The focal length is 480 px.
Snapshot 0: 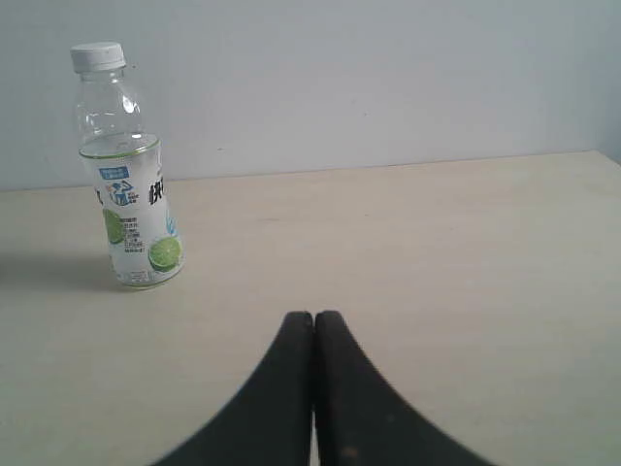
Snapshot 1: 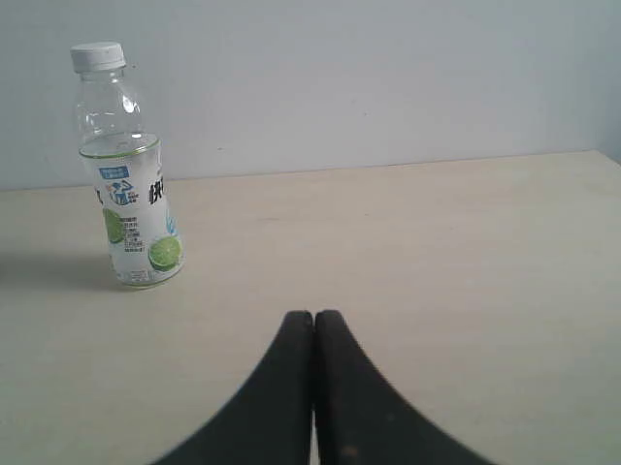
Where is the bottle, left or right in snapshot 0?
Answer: left
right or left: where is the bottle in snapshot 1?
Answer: left
